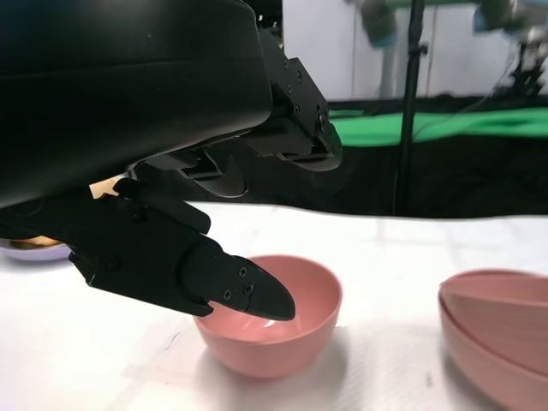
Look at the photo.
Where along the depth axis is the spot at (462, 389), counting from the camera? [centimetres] 23.5cm, roughly.
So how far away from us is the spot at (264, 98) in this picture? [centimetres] The depth is 8.7cm.
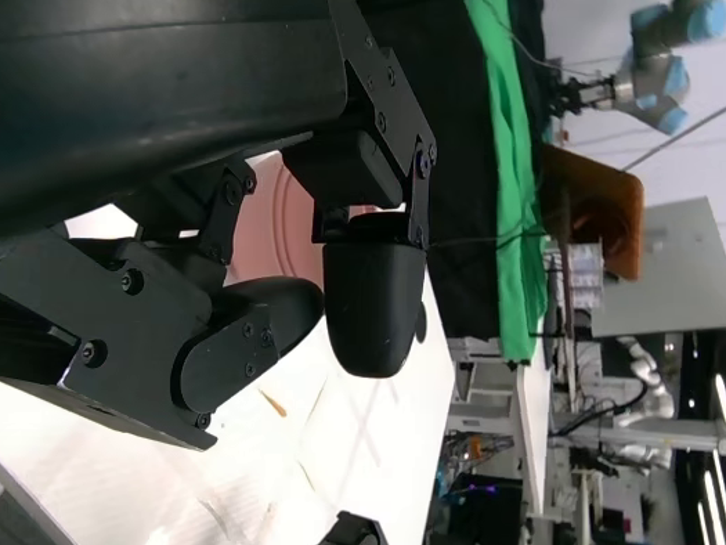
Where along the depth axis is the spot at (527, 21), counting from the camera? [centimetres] 117.9cm, roughly.
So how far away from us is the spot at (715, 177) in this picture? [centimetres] The depth is 217.1cm.
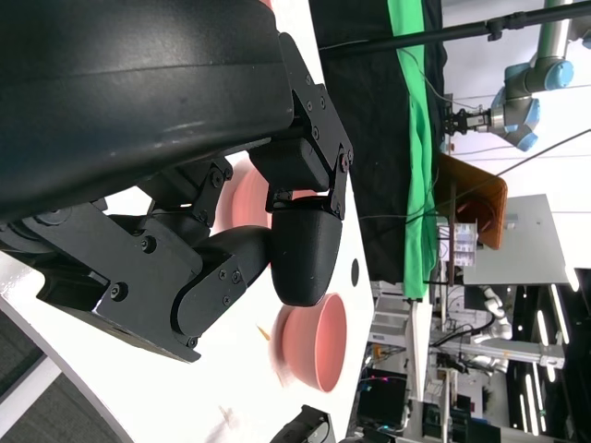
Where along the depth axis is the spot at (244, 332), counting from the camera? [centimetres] 36.9cm, roughly.
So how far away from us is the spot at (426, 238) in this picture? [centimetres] The depth is 111.5cm.
